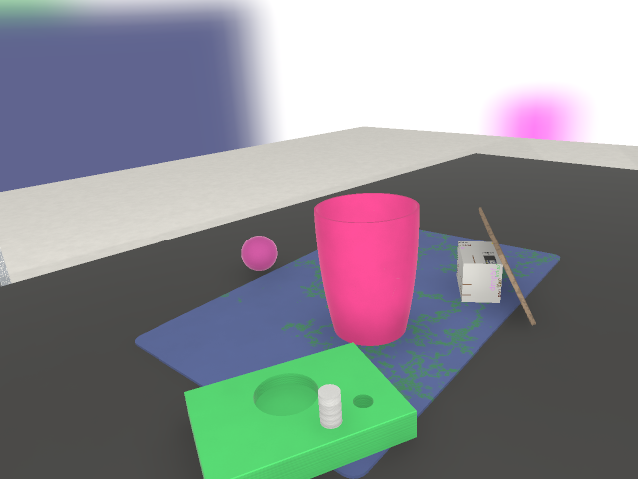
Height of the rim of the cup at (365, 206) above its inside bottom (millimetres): 107
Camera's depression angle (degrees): 20
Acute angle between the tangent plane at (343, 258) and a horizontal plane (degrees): 88
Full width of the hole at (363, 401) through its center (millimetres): 13
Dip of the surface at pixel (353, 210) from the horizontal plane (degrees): 89
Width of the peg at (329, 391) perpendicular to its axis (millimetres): 14
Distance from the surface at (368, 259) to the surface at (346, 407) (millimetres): 113
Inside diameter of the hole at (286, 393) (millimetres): 45
